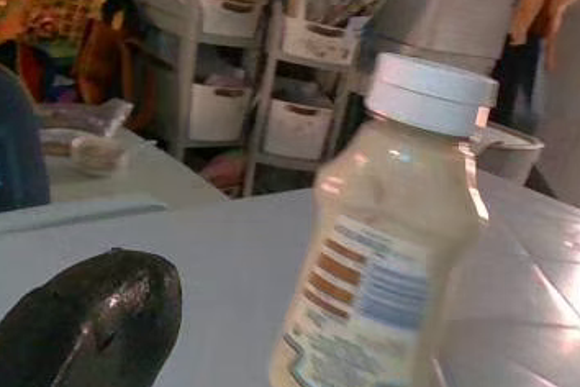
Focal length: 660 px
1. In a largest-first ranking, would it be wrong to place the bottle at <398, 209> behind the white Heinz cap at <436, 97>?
Yes
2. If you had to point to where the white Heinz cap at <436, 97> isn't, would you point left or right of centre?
Left
